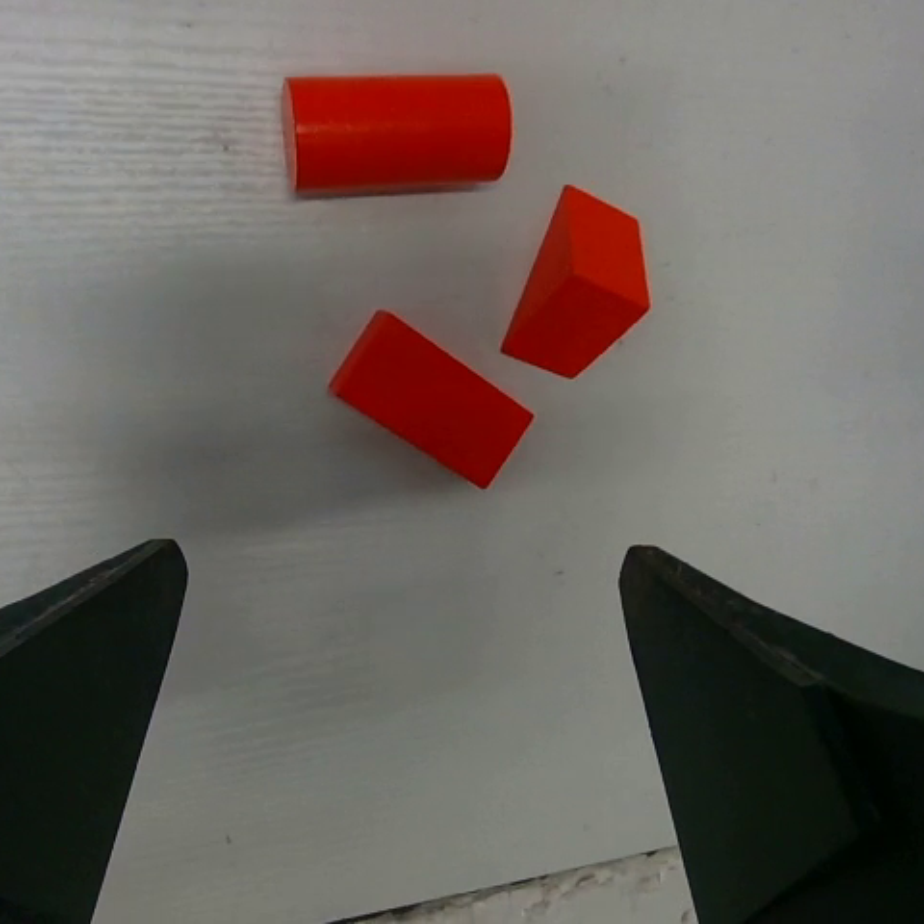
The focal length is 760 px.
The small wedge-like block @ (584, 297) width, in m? 0.032 m.
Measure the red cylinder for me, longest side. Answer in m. 0.051 m.
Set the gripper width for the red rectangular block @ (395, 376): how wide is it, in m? 0.024 m.
